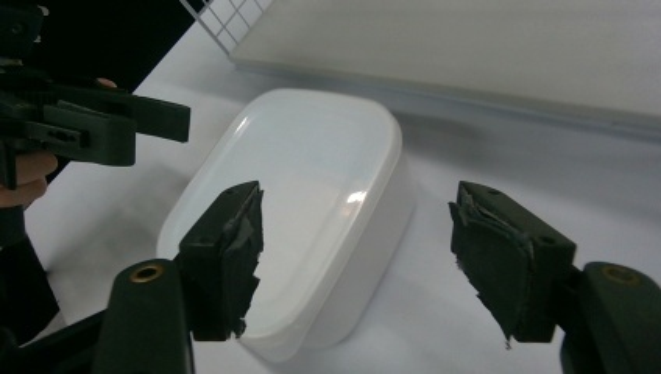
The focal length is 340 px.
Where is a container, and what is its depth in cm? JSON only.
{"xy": [311, 142], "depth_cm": 17.2}
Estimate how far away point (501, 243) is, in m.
0.078
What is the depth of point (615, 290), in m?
0.059
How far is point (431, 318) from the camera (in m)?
0.170
